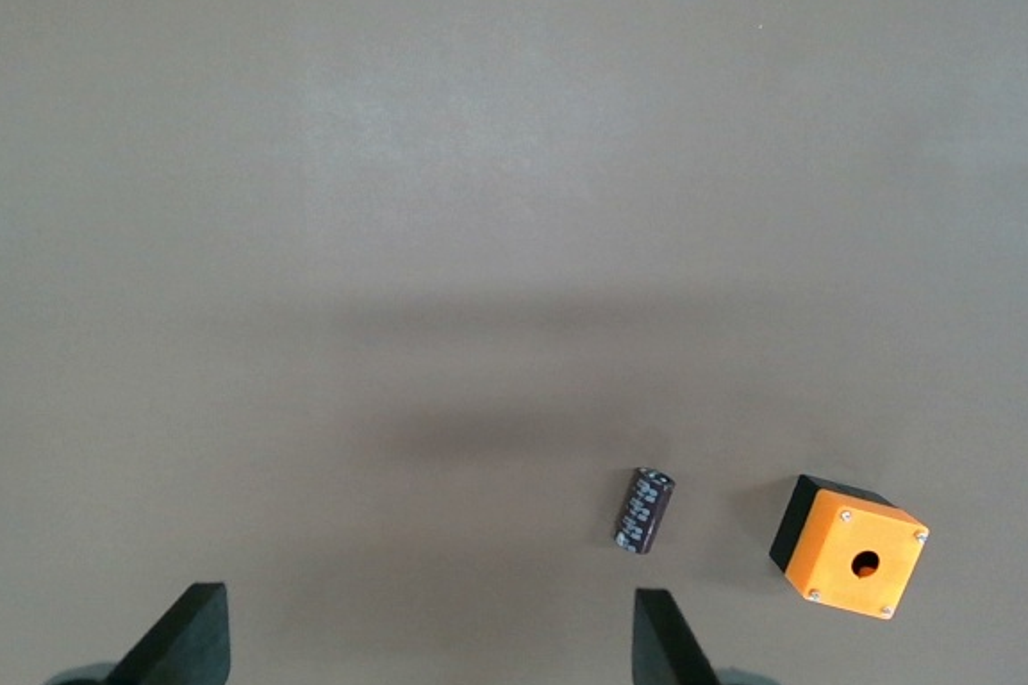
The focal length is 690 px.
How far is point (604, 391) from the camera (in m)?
0.54
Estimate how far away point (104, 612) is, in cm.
57.6
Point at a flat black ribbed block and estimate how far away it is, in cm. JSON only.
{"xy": [643, 511], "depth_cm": 53.5}
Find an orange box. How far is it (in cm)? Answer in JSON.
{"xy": [850, 548], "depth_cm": 50.2}
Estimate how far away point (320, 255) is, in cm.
51.5
